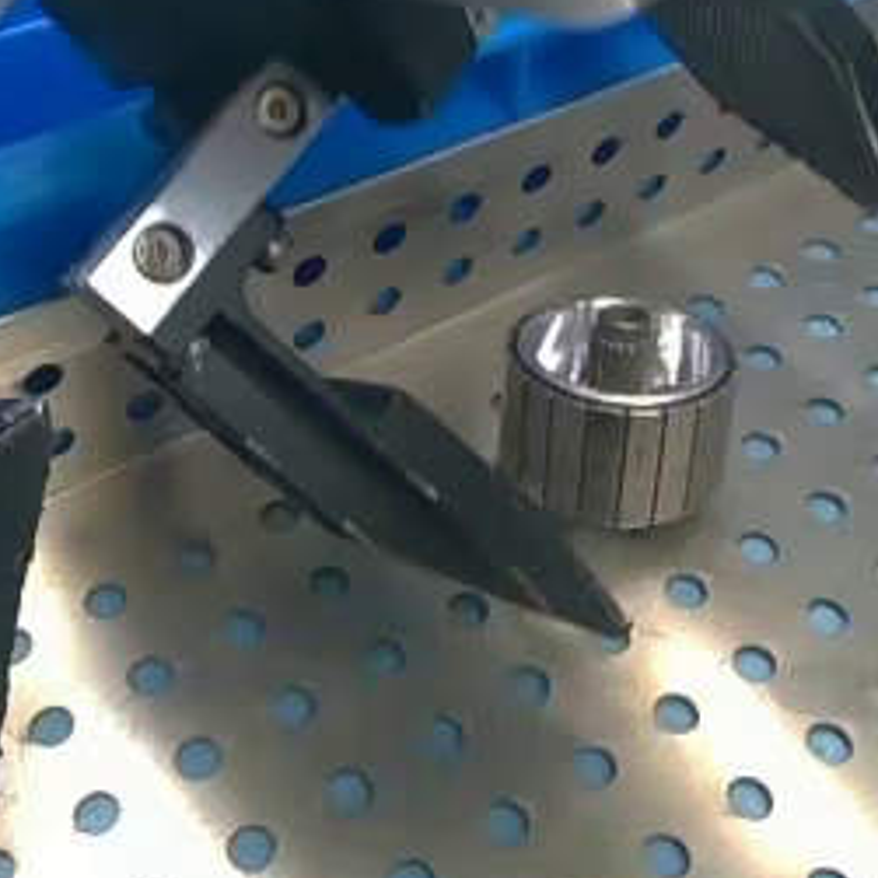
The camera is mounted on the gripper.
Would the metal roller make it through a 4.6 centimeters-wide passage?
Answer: Yes.
